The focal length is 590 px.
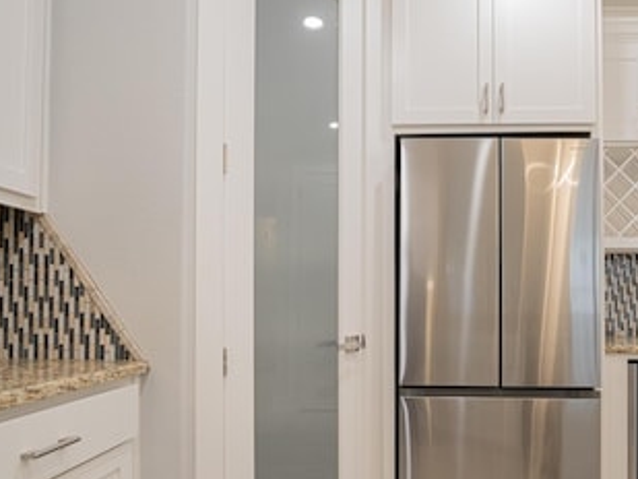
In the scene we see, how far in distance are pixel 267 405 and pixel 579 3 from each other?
2103mm

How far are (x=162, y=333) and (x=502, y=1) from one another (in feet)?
6.39

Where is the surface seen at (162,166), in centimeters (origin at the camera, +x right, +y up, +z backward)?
(-48, 22, -193)

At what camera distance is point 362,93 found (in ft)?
8.26

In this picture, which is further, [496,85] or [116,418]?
[496,85]

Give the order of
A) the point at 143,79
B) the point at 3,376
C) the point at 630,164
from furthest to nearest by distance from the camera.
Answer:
the point at 630,164 → the point at 143,79 → the point at 3,376

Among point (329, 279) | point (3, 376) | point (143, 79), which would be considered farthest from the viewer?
point (329, 279)

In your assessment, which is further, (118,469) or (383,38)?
(383,38)

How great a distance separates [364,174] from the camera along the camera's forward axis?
2486 mm

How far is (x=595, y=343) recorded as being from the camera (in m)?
2.24

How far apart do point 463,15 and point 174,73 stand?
131 centimetres

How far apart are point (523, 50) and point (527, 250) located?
876 mm

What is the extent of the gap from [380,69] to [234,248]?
1094 mm

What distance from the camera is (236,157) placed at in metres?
2.07

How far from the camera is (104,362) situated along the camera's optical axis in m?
1.84

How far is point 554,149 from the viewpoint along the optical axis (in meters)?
2.35

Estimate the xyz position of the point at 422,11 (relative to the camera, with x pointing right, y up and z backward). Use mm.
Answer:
(460, 977, -2593)

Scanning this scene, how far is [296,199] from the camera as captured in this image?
2267 mm

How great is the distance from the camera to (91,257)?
1.95m

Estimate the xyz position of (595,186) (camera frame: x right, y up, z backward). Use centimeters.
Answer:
(114, 22, -232)

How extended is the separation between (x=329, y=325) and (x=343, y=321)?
0.08 meters

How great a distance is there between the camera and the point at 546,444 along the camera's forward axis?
222 cm
